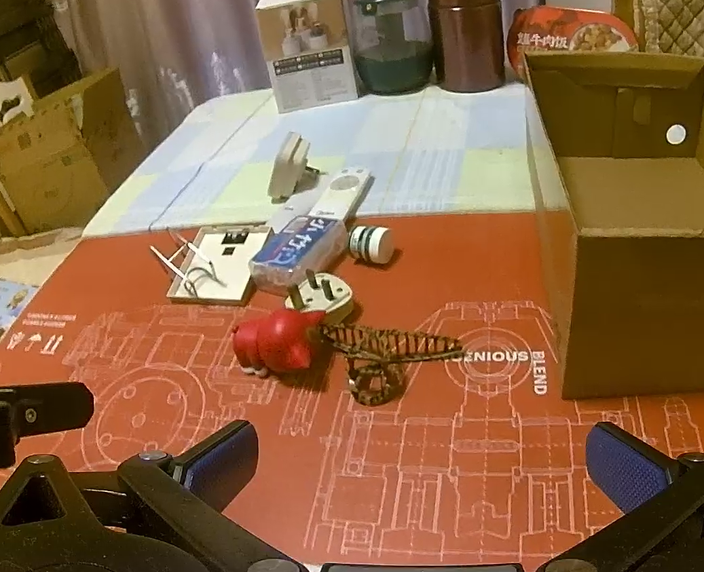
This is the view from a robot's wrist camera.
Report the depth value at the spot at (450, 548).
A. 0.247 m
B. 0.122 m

A

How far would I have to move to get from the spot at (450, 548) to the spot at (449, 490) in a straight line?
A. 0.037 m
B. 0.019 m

A

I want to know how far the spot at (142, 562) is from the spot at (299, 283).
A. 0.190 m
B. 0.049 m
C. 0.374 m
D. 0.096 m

C

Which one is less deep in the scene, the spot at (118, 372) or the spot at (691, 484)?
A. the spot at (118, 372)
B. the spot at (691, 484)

B

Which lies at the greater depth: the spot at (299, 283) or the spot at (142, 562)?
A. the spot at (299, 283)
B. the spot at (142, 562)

A

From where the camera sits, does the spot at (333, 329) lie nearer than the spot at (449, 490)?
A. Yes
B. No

B

